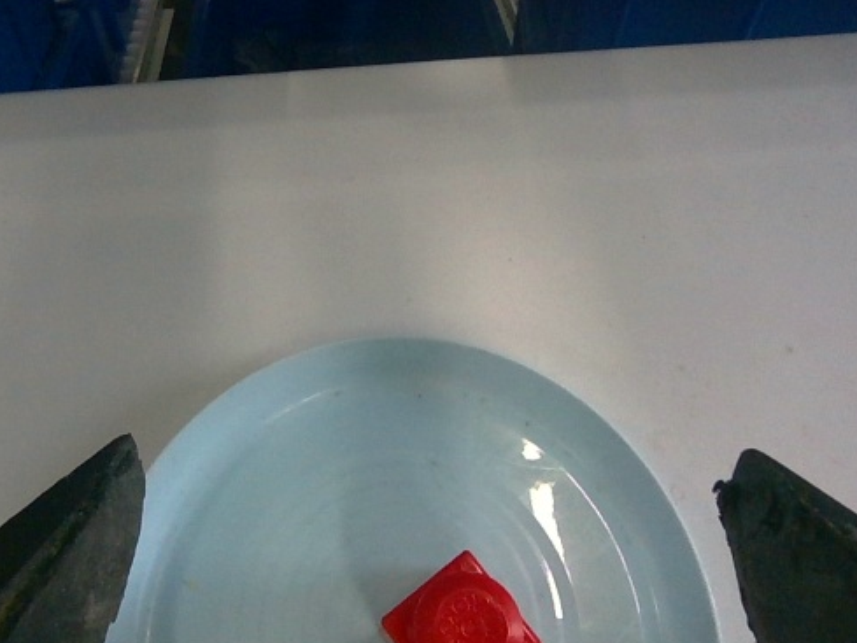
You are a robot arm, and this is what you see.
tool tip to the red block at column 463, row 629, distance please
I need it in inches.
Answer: 3 in away.
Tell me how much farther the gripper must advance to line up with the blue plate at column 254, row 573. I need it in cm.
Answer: About 7 cm along the axis.
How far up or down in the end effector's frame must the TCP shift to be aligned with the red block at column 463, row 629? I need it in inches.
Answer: Move 3 in down.
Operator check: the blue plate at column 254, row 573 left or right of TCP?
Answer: Left, judging by the image.
